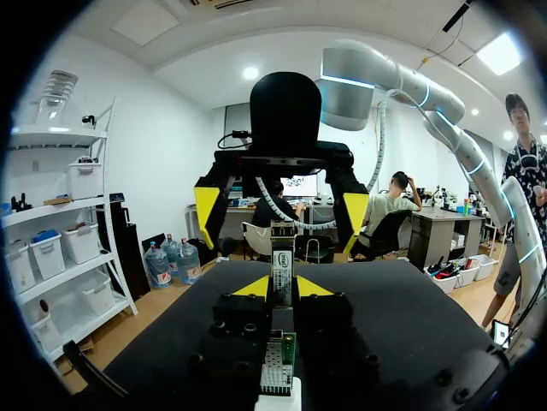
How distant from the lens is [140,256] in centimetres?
131.1

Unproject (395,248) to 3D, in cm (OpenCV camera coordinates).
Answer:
(123.0, 42.8, 164.4)

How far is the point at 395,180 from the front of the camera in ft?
4.618

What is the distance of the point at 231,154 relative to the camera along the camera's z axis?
15.9cm

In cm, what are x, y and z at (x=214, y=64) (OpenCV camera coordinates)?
(-81.4, -175.4, 154.4)

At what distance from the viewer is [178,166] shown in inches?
90.01

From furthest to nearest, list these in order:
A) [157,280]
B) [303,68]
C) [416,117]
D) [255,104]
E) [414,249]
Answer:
[416,117] → [303,68] → [414,249] → [157,280] → [255,104]

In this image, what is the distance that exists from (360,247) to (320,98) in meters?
1.823

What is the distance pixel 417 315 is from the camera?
252mm

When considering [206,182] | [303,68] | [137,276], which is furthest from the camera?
[303,68]

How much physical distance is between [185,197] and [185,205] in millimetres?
119

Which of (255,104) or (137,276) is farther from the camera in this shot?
(137,276)

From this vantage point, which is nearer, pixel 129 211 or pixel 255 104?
pixel 255 104

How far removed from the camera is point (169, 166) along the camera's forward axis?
6.939 feet

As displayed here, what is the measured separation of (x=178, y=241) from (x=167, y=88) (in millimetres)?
2266

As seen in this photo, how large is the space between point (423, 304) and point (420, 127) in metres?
3.462

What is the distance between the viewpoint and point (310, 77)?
2.019 metres

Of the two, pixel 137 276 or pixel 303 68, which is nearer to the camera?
pixel 137 276

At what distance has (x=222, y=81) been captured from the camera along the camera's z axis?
1.997m

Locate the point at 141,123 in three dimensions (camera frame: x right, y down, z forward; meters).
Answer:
(-1.686, -1.025, 1.479)

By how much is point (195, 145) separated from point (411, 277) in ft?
10.306

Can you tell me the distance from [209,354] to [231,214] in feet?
10.911

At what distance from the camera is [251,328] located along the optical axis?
67 mm
